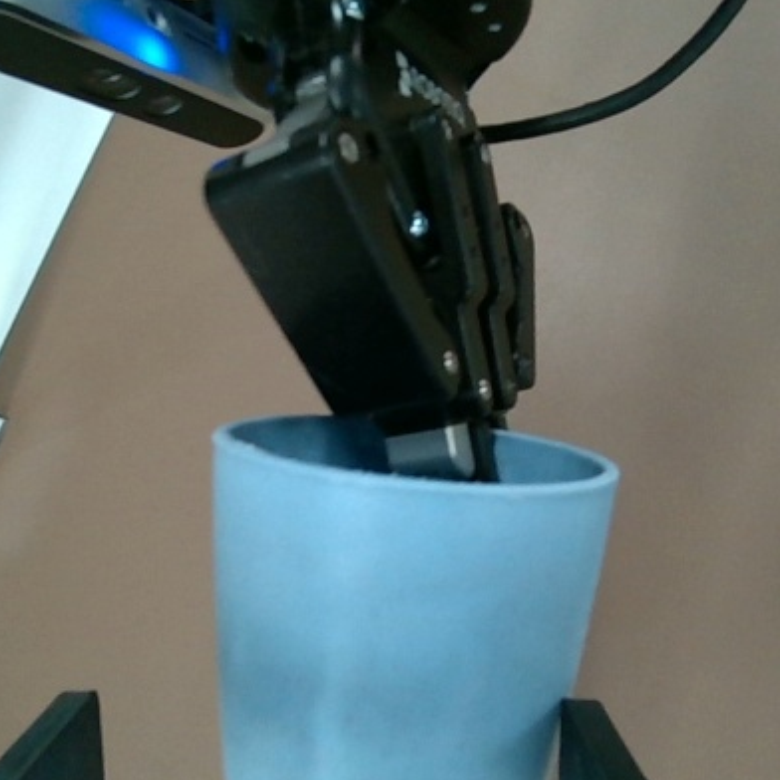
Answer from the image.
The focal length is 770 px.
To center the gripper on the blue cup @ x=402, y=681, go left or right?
right

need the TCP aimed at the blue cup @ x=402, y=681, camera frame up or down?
up

